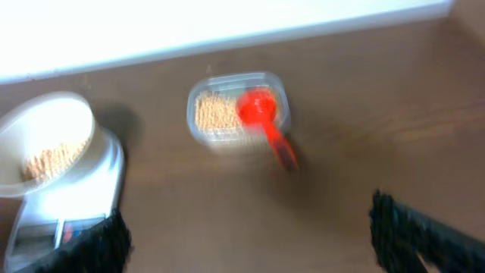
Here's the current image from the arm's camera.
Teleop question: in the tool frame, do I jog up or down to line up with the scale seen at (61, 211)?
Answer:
down
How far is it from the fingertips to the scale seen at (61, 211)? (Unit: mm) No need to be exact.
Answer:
407
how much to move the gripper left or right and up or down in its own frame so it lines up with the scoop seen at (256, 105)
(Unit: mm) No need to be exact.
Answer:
right 24, then down 49
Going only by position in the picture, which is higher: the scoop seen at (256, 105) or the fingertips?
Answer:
The scoop seen at (256, 105)
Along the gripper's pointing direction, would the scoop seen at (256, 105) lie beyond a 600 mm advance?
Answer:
No
